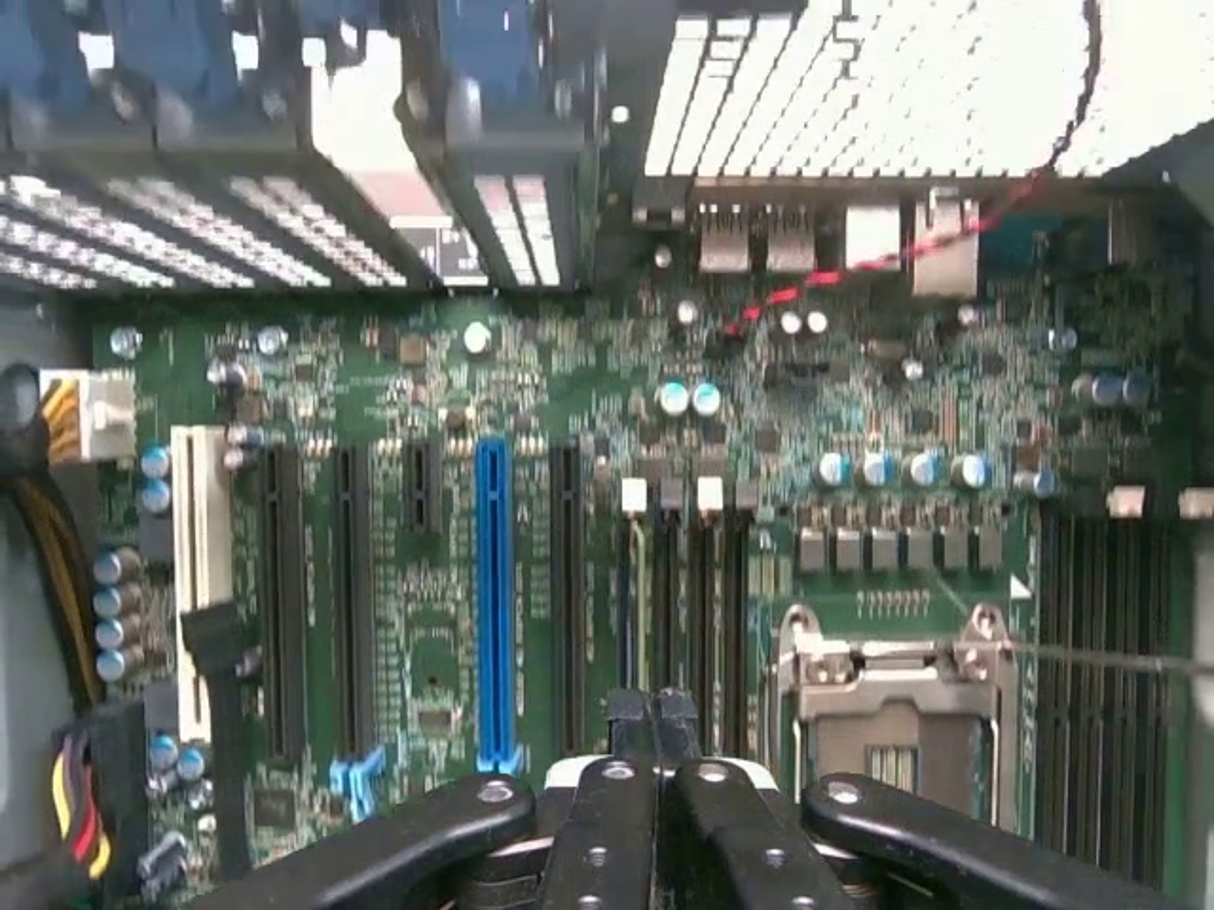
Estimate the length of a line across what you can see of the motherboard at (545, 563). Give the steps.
Real size ≈ 27.2 cm
Opposite edges: (98, 595), (1040, 529)
Size in pixels = sqrt((1040 - 98)^2 + (595 - 529)^2) = 944 px
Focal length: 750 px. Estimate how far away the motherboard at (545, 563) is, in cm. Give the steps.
Distance from the camera = focal length * real size / size in pixels = 750 * 27.2 / 944 = 21.6 cm
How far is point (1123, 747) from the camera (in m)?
0.221
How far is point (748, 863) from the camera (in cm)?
8.2
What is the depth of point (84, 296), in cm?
20.7
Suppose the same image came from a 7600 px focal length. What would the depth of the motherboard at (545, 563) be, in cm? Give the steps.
Distance from the camera = focal length * real size / size in pixels = 7600 * 27.2 / 944 = 219.0 cm
